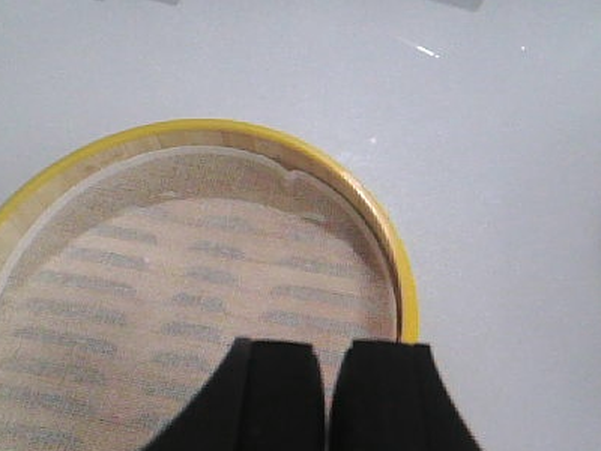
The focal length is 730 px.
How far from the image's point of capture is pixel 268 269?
0.397m

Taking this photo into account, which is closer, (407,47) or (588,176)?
(588,176)

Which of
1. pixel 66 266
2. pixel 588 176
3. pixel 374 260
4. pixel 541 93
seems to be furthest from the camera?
pixel 541 93

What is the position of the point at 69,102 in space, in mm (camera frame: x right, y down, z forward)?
(-152, -81, 496)

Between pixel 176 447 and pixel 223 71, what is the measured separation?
1.430 ft

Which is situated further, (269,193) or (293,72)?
(293,72)

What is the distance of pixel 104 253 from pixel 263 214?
0.089 meters

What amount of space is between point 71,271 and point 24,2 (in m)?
0.249

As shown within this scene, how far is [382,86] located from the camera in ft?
1.575

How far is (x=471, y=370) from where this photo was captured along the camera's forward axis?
0.380m

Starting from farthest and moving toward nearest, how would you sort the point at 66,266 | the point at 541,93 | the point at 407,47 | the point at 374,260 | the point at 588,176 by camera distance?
1. the point at 407,47
2. the point at 541,93
3. the point at 588,176
4. the point at 66,266
5. the point at 374,260

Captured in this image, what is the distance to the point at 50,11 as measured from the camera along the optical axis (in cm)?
54.1

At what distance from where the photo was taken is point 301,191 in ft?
1.331

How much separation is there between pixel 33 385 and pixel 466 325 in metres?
0.223

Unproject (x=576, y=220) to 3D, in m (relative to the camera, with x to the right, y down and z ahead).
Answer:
(0.158, -0.003, 0.416)

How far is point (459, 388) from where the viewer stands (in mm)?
376

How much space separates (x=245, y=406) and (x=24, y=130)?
0.438m

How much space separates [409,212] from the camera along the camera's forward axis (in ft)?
1.418

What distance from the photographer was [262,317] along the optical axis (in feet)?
1.262

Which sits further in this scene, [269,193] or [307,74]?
[307,74]

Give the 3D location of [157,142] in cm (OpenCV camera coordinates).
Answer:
(-7.8, -4.6, 40.7)

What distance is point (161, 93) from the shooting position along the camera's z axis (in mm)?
493

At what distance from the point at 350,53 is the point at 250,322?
0.687 ft
